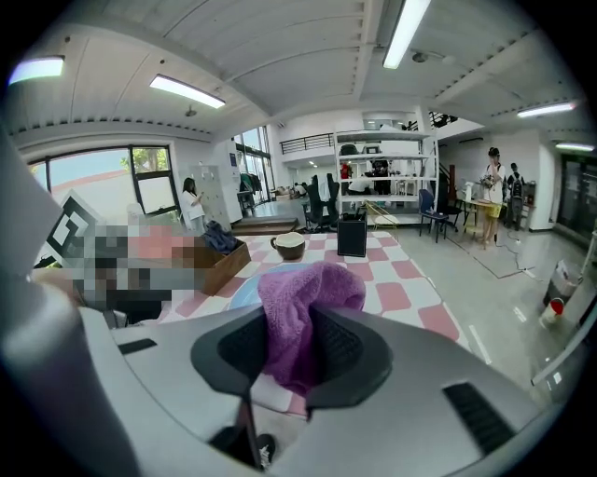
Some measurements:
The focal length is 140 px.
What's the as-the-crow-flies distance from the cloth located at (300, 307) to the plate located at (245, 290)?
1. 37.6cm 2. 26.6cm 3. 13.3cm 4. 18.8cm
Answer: 2
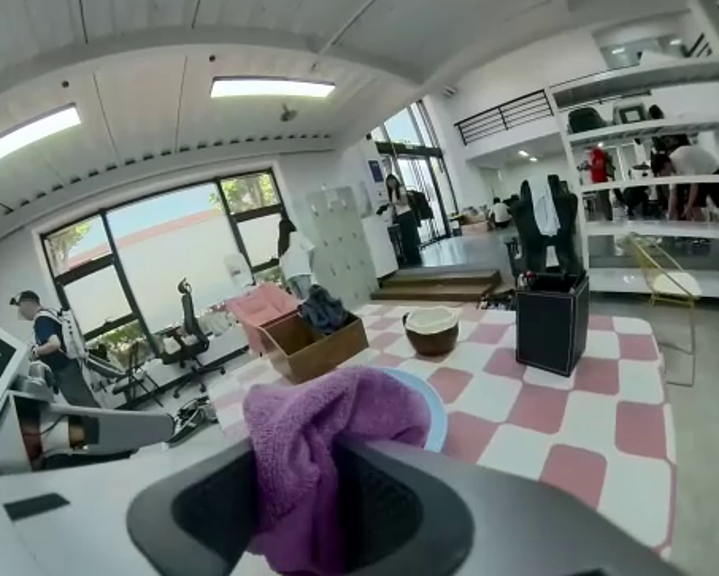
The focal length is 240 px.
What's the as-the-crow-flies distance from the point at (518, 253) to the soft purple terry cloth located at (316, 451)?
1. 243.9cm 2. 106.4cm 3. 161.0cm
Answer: 1
